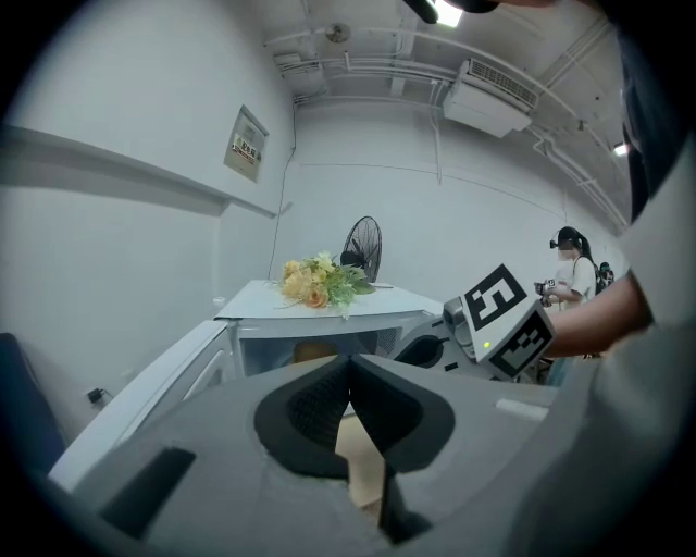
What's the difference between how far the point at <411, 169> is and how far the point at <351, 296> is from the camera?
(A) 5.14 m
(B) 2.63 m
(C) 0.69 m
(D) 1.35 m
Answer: D
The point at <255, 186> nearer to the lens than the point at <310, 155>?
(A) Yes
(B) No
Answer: A
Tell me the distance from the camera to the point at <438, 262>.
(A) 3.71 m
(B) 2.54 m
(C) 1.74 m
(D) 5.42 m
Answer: C
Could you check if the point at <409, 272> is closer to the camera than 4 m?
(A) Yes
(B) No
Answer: A
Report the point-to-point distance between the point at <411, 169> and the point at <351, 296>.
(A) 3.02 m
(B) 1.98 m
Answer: B
